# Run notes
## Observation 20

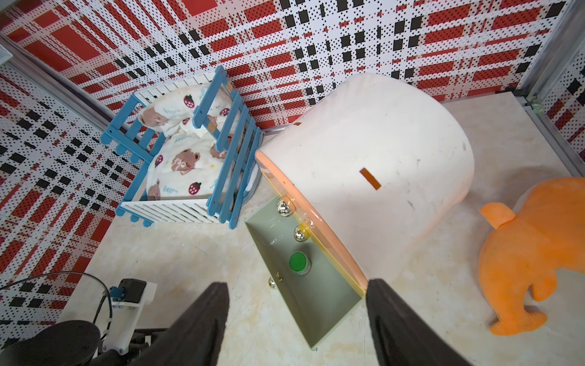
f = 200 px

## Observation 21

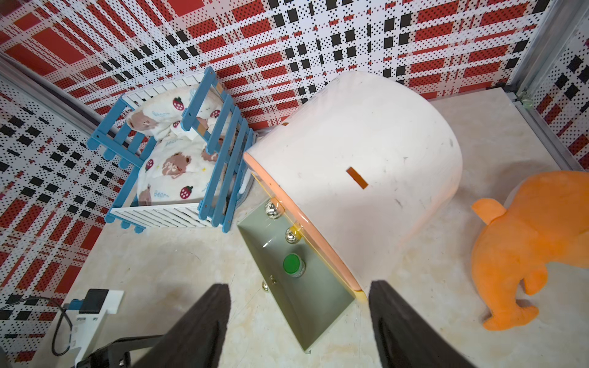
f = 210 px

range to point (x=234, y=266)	443 millimetres
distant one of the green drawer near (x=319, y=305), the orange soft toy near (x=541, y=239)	The green drawer
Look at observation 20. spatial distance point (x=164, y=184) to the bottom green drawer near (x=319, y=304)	452 millimetres
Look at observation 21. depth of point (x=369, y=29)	438 millimetres
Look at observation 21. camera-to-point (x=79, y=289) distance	541 millimetres
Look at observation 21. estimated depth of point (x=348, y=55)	486 millimetres
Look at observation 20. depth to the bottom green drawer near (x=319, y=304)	359 millimetres
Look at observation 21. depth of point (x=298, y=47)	479 millimetres
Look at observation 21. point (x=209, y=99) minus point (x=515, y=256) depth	205 millimetres
